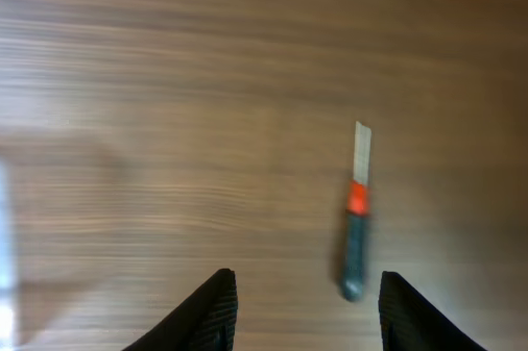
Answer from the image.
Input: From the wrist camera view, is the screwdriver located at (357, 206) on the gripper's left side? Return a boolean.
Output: False
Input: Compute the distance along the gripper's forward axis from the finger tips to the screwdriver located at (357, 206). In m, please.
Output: 0.165 m
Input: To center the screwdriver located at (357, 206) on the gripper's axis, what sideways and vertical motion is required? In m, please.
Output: Right: 0.038 m, then down: 0.076 m
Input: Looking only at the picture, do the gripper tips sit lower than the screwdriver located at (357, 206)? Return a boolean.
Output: True
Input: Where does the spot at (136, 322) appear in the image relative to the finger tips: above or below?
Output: Below
